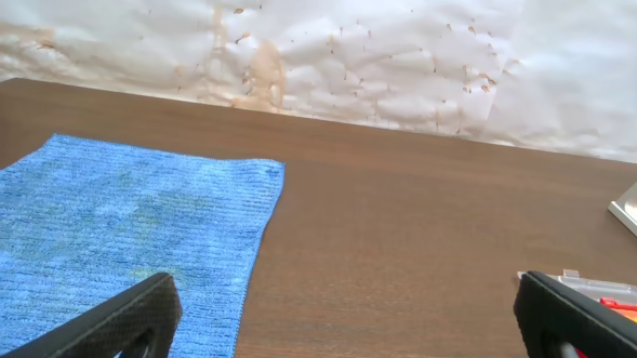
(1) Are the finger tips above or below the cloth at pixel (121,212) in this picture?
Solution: Below.
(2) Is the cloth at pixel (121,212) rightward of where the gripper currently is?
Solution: No.
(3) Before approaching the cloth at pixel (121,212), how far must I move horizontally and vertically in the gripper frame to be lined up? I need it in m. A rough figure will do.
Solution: Left: 0.23 m, down: 0.13 m.
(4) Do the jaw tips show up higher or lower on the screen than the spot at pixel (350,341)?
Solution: Higher.
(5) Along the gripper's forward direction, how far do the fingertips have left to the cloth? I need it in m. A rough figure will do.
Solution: Around 0.21 m.
